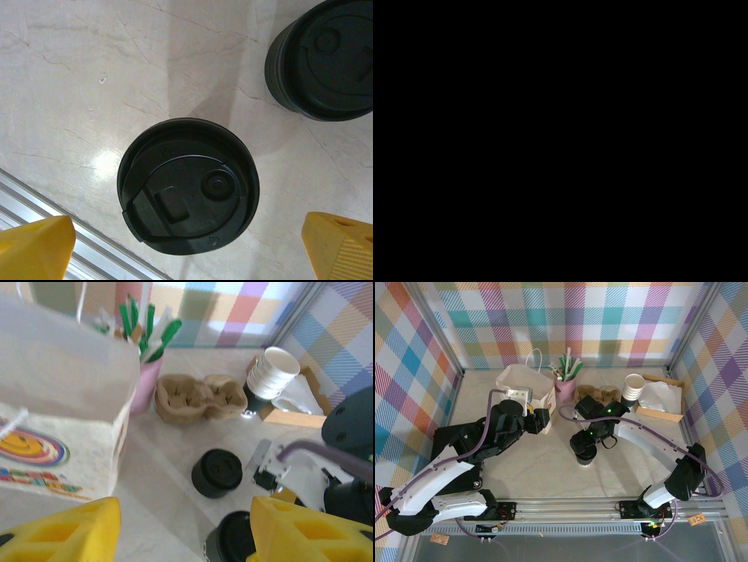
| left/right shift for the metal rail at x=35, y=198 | Left 187mm |
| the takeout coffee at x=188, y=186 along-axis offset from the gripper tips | 34mm |
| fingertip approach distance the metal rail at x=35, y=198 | 154mm |
